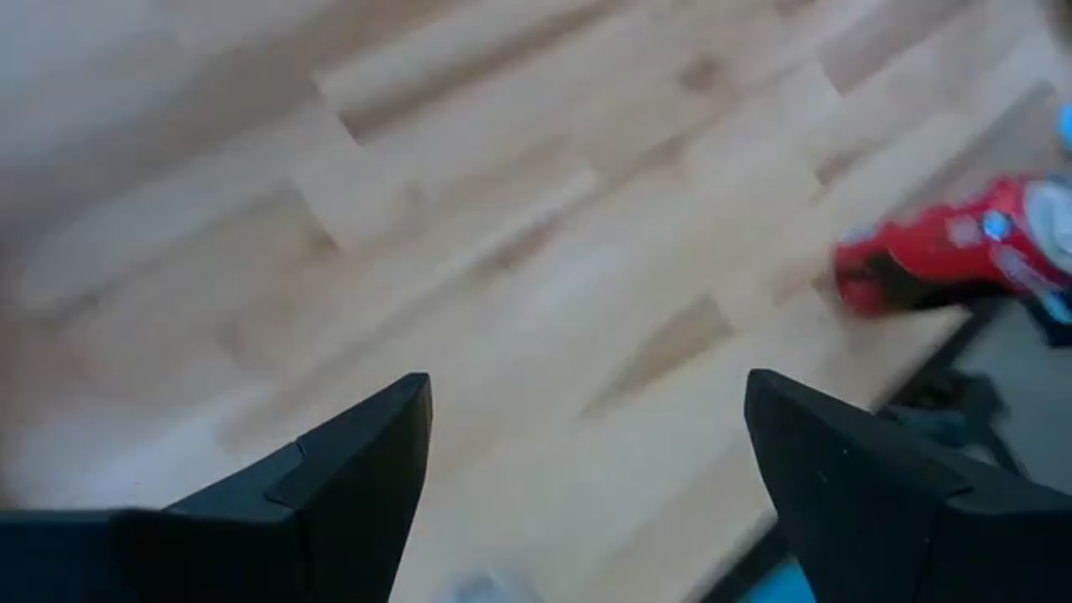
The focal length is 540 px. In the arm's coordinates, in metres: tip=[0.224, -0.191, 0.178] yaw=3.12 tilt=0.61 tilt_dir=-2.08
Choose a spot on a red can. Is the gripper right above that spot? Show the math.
Red can: at (984, 245)
Going straight down, the gripper lands at: (449, 402)
Offset right in the picture: about 0.249 m
Offset up in the picture: about 0.077 m
Picture right, in the arm's axes = (cos(yaw), sin(yaw)) = (cos(3.12), sin(3.12)) = (-1.000, 0.022)
Picture up, in the arm's axes = (-sin(yaw), cos(yaw)) = (-0.022, -1.000)
Move = offset right * picture right + offset up * picture up = 0.249 * (-1.000, 0.022) + 0.077 * (-0.022, -1.000) = (-0.251, -0.072) m
Goal = tip + move = (0.224, -0.191) + (-0.251, -0.072) = (-0.027, -0.263) m
Length of the move = sqrt((-0.251)^2 + (-0.072)^2) = 0.261 m
Lined up (within 0.02 m)? 0.261 >= 0.02, so no
